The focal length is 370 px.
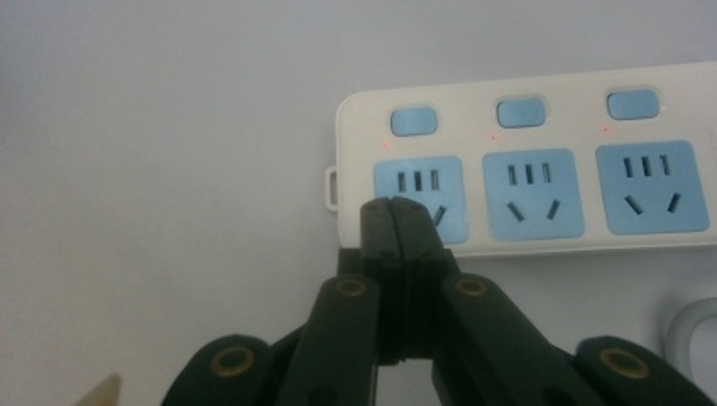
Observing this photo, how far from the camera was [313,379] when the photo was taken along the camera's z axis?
0.051 metres

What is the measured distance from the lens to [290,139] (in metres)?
0.185

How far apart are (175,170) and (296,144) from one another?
6.5cm

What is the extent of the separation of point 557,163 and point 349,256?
9.6 cm

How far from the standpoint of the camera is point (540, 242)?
135mm

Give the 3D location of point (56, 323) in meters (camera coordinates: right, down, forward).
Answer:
(-0.148, 0.060, 0.179)

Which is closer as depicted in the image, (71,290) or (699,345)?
(699,345)

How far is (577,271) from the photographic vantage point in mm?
160

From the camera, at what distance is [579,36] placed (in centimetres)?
18.0

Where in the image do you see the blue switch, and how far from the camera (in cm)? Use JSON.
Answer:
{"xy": [415, 119], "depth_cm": 14.9}

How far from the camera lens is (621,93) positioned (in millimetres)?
142

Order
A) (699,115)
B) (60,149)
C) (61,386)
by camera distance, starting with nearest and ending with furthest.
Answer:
(699,115)
(61,386)
(60,149)

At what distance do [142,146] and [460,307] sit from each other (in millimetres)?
188

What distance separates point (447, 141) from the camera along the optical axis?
14.6 cm

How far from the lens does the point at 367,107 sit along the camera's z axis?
0.154m

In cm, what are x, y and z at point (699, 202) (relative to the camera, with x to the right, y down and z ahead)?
(12.3, 0.0, 13.1)

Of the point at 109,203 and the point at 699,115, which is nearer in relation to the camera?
the point at 699,115

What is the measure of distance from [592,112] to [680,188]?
4.1 cm
